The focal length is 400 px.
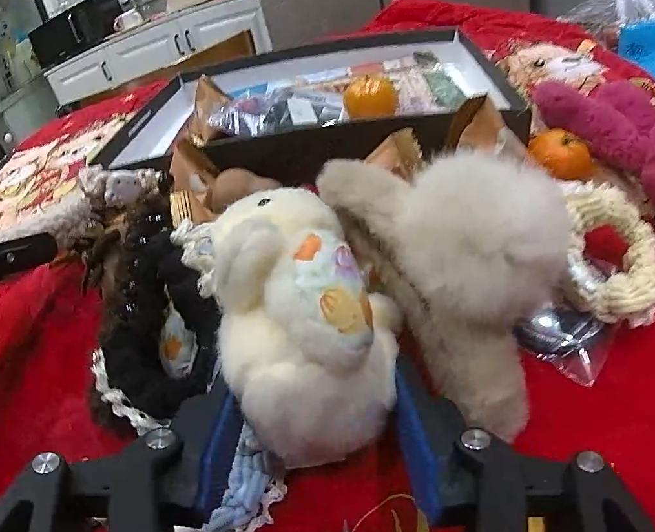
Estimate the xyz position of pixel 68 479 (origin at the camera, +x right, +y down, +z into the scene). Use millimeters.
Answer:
(-53, 44, 60)

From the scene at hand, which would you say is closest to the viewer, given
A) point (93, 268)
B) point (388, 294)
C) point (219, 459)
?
point (219, 459)

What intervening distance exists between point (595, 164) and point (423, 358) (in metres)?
0.183

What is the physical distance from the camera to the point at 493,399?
0.101 m

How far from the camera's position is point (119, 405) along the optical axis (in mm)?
120

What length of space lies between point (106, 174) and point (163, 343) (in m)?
0.111

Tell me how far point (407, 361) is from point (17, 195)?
0.480 m

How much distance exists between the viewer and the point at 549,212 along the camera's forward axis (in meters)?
0.095

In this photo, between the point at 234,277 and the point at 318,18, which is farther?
the point at 318,18

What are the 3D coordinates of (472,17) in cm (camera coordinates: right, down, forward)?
(19.7, -33.1, 43.0)

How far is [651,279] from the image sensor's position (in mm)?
114

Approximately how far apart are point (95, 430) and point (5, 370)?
0.331ft

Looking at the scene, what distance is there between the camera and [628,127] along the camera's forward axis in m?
0.170

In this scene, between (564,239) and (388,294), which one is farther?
(388,294)

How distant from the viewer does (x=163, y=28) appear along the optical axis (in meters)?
1.451

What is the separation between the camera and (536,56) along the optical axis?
30.5 centimetres

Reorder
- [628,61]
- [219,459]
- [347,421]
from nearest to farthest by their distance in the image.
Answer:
[219,459]
[347,421]
[628,61]

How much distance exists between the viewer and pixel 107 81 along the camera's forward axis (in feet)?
5.302

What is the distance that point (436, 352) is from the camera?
109mm

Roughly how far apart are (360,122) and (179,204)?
0.345ft

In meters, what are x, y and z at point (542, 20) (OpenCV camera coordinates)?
(0.304, -0.339, 0.414)

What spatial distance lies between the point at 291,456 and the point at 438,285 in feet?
0.214

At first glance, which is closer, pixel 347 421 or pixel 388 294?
pixel 347 421
